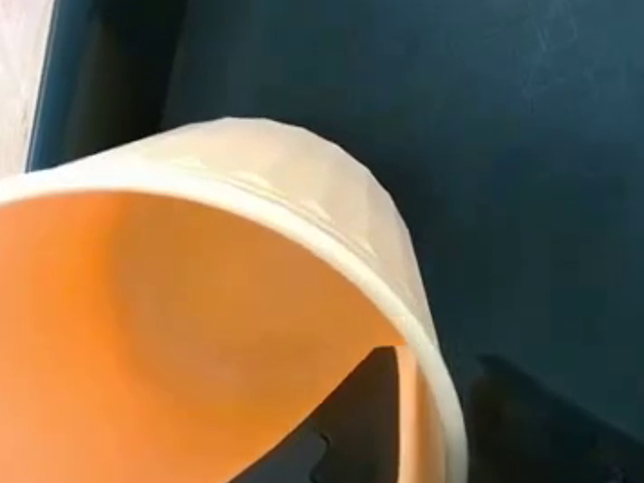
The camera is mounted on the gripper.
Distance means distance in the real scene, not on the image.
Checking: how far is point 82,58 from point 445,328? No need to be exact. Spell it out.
fourteen centimetres
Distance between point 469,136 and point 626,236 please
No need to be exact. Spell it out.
six centimetres
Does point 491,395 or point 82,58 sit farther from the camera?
point 82,58
